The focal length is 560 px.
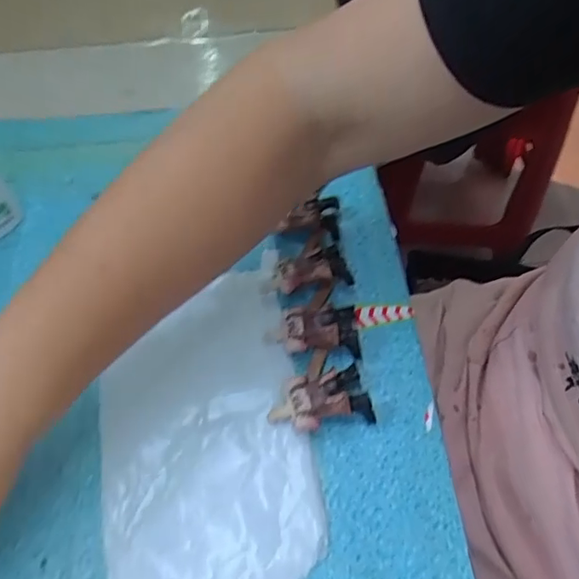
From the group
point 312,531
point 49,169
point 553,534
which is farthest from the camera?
point 49,169

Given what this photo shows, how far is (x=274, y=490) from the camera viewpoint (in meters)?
0.320

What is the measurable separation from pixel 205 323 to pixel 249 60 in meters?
0.171

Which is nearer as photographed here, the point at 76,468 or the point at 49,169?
the point at 76,468

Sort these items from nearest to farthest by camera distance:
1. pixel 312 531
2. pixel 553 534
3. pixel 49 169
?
pixel 312 531 < pixel 553 534 < pixel 49 169

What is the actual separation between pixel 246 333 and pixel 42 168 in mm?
206

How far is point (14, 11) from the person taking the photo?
735 millimetres

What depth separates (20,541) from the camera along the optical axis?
30.6 centimetres

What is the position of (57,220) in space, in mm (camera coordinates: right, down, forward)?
(-169, -50, 413)

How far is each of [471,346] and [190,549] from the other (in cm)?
28.2

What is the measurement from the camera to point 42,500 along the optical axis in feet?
1.040

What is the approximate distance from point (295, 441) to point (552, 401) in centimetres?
17.6

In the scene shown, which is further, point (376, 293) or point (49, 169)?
point (49, 169)

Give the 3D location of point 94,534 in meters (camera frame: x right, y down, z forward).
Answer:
(-0.104, 0.131, 0.307)

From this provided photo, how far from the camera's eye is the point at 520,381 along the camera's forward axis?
417 millimetres

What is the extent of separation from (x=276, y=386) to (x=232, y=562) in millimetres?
99

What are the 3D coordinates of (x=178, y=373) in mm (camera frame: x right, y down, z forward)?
(-70, 53, 359)

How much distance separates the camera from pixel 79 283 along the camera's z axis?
25.9 centimetres

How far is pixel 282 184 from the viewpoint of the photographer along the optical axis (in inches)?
11.46

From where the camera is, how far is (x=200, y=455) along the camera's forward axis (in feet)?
1.082

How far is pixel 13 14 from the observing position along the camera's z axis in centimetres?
74.4

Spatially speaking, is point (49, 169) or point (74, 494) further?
point (49, 169)

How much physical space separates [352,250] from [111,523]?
9.11 inches
